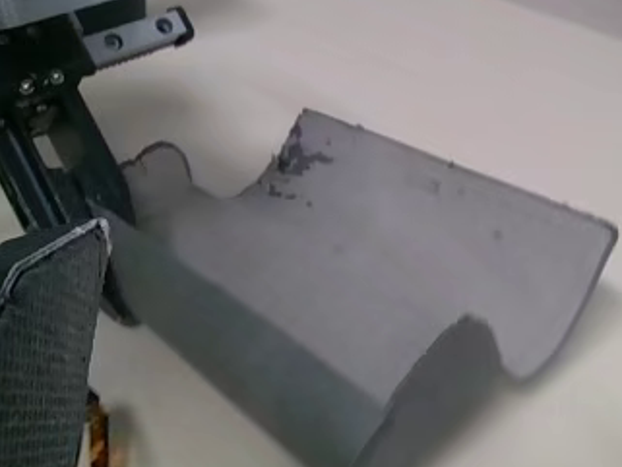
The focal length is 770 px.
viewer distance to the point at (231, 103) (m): 0.403
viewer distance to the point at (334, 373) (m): 0.196
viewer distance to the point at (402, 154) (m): 0.306
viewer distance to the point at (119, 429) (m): 0.220
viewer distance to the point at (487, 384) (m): 0.235
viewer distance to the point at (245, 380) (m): 0.215
